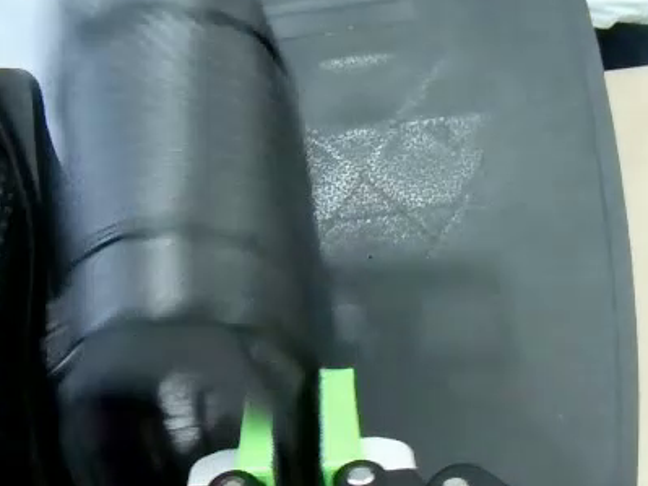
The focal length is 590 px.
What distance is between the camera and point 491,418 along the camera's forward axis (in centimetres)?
22.2

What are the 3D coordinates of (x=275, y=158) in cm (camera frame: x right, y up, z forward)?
(-1.2, 2.2, 15.1)

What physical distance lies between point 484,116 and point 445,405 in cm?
11.4

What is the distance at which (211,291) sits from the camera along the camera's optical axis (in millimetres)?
121

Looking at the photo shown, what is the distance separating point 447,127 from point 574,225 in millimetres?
64

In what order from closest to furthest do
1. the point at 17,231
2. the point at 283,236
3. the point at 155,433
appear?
the point at 155,433, the point at 283,236, the point at 17,231

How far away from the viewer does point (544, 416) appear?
221mm

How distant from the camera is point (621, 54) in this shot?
477 mm

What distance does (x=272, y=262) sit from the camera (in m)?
0.13

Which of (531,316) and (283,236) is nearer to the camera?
(283,236)

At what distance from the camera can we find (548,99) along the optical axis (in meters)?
0.22

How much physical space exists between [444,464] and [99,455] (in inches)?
5.94

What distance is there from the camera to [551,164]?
0.22 metres

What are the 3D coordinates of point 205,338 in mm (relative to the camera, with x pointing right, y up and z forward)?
(-24, -19, 116)

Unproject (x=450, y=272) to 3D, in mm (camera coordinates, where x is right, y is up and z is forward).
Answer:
(49, -11, 223)

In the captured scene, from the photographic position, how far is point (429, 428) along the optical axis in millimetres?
224

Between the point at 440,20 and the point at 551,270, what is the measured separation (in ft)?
0.36

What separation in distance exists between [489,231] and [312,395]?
0.12 metres

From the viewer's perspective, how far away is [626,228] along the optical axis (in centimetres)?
22.0

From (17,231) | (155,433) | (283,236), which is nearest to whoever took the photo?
(155,433)

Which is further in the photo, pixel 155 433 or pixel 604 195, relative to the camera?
pixel 604 195
